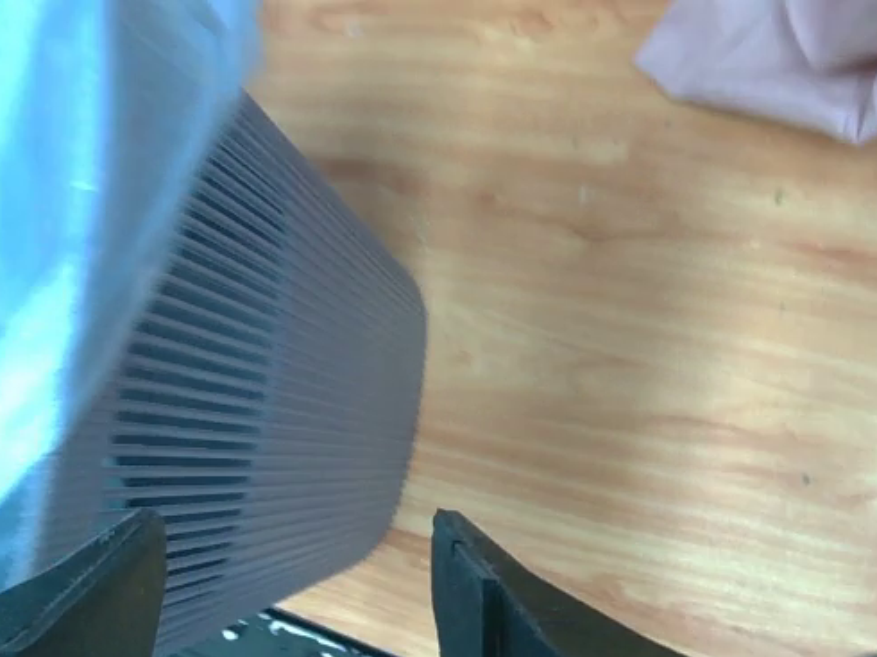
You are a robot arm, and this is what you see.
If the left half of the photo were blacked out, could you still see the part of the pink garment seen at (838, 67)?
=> yes
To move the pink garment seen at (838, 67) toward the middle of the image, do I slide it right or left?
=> left
